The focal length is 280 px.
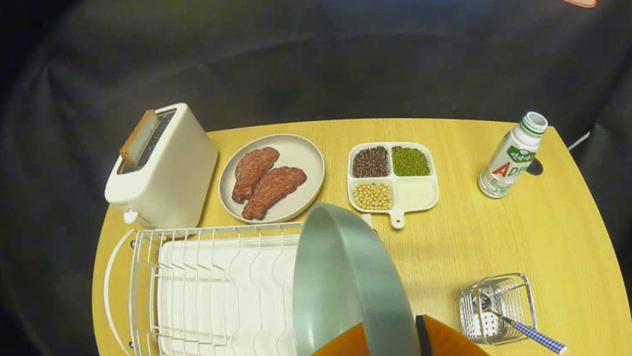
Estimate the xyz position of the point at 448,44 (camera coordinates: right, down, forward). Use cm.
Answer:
(26.8, -36.4, 52.5)

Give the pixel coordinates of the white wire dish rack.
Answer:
[210,301]

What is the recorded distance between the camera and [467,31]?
484mm

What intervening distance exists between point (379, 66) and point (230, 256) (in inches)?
21.62

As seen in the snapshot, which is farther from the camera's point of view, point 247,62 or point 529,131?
point 247,62

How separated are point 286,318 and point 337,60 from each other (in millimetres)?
593

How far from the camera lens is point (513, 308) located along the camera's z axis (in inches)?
11.64

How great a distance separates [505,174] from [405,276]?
9.96 inches

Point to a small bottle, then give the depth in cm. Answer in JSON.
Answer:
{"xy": [513, 154], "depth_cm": 34.6}

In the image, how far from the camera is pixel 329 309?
0.222 metres

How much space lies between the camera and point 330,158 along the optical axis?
556 millimetres

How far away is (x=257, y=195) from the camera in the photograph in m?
0.497

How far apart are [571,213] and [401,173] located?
14.79 inches

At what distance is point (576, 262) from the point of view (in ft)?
1.047

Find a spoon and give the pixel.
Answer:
[525, 329]

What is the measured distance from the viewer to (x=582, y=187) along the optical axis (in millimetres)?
414

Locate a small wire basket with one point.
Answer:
(497, 307)

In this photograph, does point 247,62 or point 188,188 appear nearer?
point 188,188

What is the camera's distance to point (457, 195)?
1.505 ft

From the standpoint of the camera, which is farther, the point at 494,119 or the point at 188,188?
the point at 494,119

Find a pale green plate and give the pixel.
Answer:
(338,284)

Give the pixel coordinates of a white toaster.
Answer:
(163, 166)

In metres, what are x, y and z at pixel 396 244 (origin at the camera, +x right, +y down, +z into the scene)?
(0.125, 0.121, 0.418)
